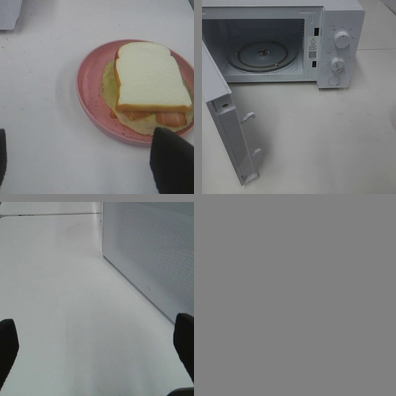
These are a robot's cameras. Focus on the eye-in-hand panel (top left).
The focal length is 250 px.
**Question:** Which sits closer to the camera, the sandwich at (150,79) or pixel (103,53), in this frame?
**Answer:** The sandwich at (150,79) is closer.

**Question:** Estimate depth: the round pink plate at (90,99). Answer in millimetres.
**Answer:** 420 millimetres.

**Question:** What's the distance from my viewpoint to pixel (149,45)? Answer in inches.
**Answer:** About 17.2 inches from the camera.

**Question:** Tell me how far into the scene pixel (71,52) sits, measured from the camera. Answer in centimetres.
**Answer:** Approximately 48.6 centimetres.

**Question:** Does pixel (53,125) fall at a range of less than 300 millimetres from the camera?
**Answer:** No.

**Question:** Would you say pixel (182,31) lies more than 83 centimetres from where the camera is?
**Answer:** No.

